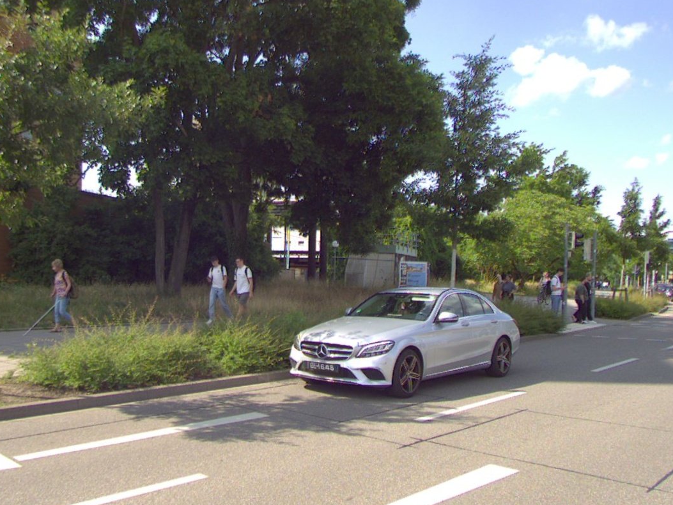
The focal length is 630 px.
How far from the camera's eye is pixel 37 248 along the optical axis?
2502 cm

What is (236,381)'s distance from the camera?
9.11 meters

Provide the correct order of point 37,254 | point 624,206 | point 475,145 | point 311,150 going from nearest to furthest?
point 475,145 → point 311,150 → point 37,254 → point 624,206

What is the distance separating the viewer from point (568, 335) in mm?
19076

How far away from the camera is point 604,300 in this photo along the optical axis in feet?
95.8

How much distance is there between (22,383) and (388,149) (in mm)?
14198

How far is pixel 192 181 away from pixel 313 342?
411 inches

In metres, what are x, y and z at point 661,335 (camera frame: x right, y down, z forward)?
(9.20, 2.33, 19.74)

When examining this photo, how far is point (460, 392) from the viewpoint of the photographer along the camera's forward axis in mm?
9019

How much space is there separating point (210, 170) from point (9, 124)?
10.4 metres

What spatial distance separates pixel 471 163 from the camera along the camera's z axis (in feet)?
52.0

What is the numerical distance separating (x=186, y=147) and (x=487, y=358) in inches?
418

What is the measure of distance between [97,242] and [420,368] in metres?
24.4

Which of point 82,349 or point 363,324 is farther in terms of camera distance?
point 363,324

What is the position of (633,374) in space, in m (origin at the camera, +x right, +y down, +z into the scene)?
(4.86, 1.97, 11.35)

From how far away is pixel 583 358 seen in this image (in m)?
13.6

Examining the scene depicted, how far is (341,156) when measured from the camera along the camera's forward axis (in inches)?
785

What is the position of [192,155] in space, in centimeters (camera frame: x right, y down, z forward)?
(-380, -247, 1643)

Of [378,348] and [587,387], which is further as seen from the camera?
[587,387]

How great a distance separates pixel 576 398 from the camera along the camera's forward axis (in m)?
8.78

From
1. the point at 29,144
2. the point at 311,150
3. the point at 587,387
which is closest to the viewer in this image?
the point at 29,144

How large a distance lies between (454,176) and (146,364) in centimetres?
988

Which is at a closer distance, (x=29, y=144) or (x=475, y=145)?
(x=29, y=144)
